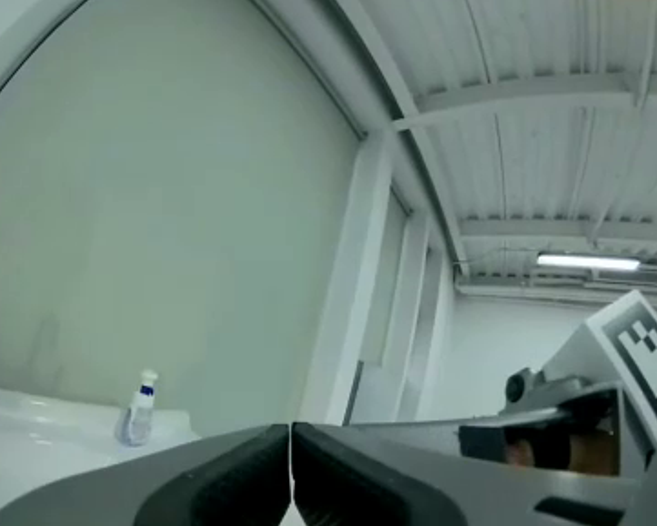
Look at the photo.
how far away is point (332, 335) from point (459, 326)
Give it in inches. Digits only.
126.6
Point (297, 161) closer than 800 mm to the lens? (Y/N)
N
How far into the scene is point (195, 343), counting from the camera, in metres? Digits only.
0.795
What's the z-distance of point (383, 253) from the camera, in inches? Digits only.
84.2
